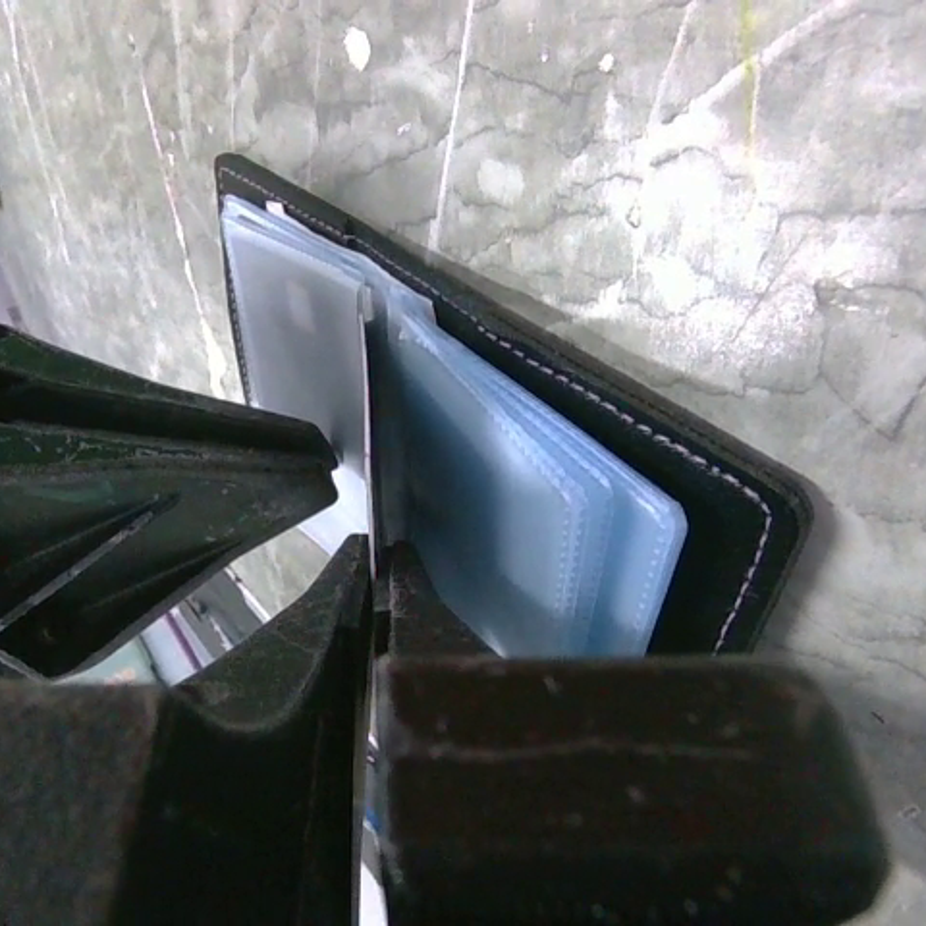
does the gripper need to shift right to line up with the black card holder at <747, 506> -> yes
